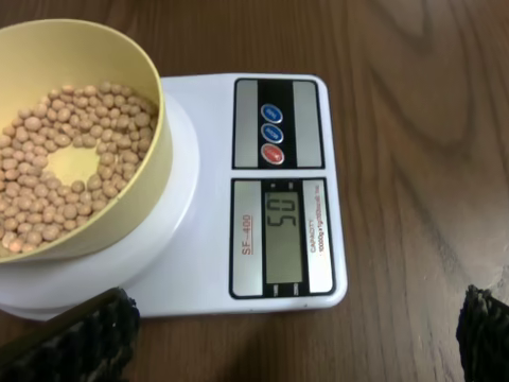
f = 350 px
<question>If the hand keeps moving straight where it points, how far until the fingertips are level with the display at (281, 206) in inches?</question>
<answer>4.1 inches</answer>
<question>The bowl at (36, 56): still ahead of the fingertips after they advance 3.7 inches in the direction they face?</question>
<answer>Yes</answer>
<question>How much more must the gripper move forward for its fingers to be level with the scale at (233, 247) in inches?</question>
<answer>3.3 inches</answer>
